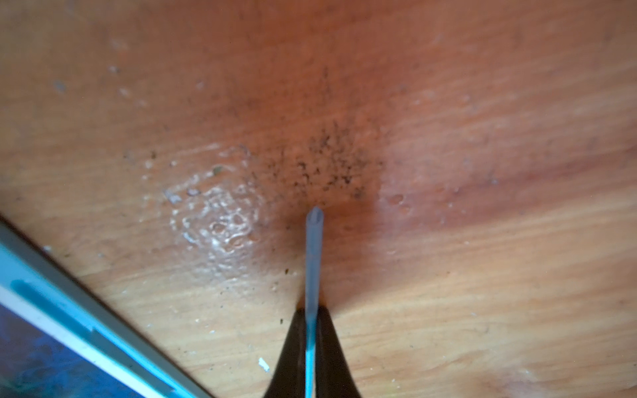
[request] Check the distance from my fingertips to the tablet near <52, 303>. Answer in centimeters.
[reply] 9.8 cm
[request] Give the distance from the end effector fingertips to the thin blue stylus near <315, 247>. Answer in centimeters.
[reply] 4.0 cm
